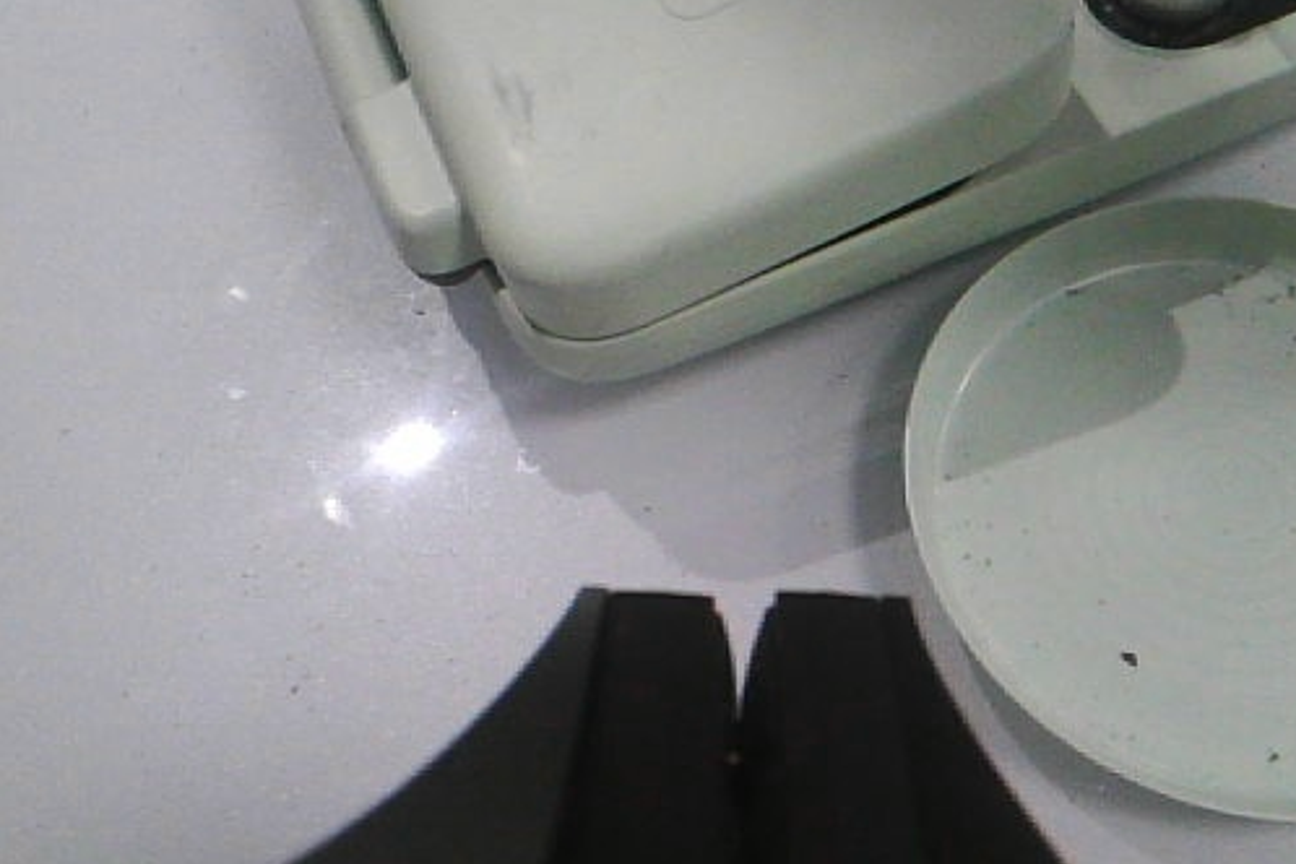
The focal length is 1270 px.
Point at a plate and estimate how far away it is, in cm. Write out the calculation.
Location: (1245, 472)
Edges: (1241, 201), (1241, 813)
Size in the image = 813 - 201 = 612 px
Actual size ~ 18.2 cm
Distance = focal length * actual size / size in the image = 1270 * 18.2 / 612 = 37.8 cm
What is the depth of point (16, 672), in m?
0.37
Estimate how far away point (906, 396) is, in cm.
39.5
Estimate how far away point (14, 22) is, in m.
0.49
